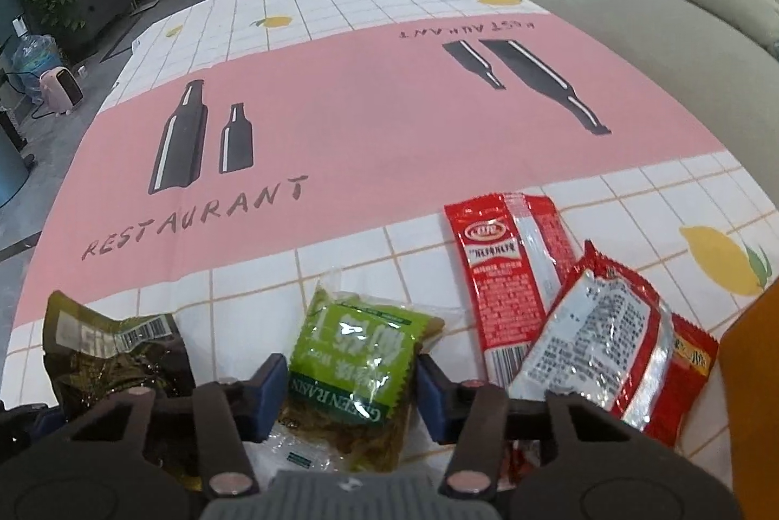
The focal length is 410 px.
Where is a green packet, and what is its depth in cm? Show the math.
Position in the image: (352, 357)
Endpoints: (339, 421), (380, 304)
Span in the image = √((380 - 339)² + (421 - 304)²) = 124 px
Actual span ≈ 4.2 cm
Distance = focal length × actual span / span in the image = 410 × 4.2 / 124 = 13.9 cm
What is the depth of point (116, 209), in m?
0.26
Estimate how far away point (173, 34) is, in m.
0.51
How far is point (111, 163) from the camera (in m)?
0.30
